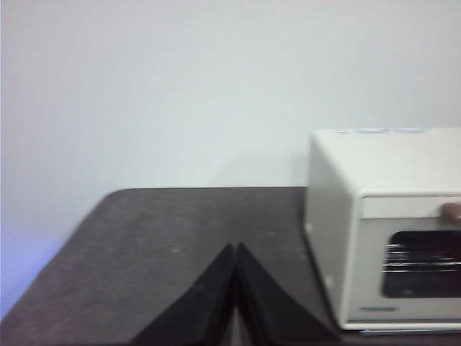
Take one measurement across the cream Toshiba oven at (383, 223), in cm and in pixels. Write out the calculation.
Actual size ≈ 26.5 cm
Opposite edges: (383, 129), (383, 329)
Apparent size = 329 - 129 = 200 px
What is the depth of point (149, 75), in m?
0.686
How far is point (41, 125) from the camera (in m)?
0.724
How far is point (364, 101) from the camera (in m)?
0.711
